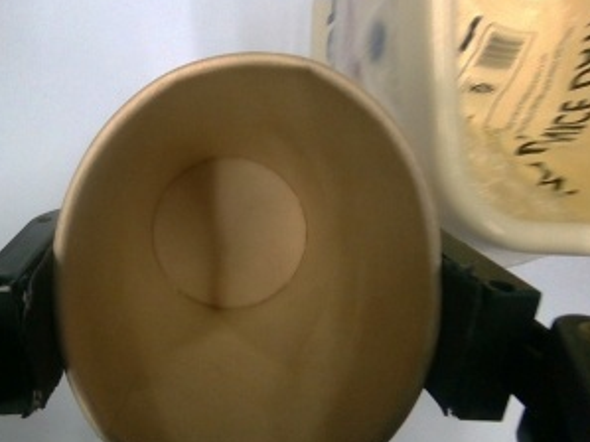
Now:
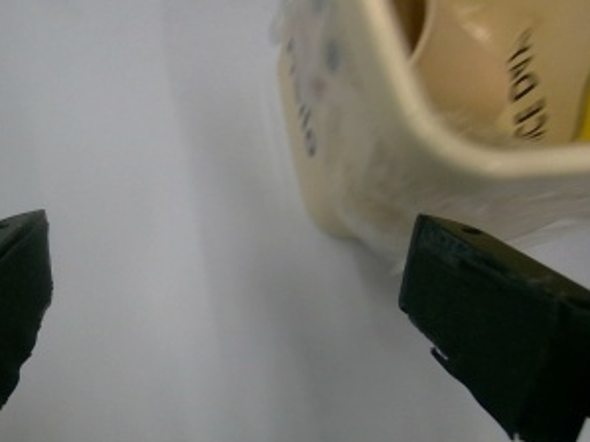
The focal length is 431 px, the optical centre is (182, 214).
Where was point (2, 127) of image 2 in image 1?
[0, 33]
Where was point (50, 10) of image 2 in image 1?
out of view
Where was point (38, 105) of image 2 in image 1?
[40, 11]
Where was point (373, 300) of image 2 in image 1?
hidden
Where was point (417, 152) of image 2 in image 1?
[439, 205]
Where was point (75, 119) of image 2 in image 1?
[81, 33]
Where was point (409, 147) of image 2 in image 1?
[432, 197]
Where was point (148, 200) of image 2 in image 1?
hidden
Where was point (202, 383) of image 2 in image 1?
hidden
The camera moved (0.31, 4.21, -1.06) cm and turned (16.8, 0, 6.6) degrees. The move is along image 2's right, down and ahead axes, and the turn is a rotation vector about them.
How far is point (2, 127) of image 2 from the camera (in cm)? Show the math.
Match in image 1: (0, 33)
Lens distortion: small
Without the rotation = (0, 33) rotated by (-16.8, 0, -6.6) degrees = (1, 189)
Shift in y = 189 − 127 = 62 px
Pixels from centre = 189 − 214 = -25 px
Depth = (focal length × move down − pixels from centre × move ahead) / shift = (431 × 4.21 − (-25) × (-1.06)) / 62 = (1814.51 − 26.5) / 62 = 1788.01 / 62 = 28.8 cm
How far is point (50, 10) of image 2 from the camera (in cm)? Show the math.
Match in image 1: out of view, so can't triangulate
Depth ≈ 31.1 cm
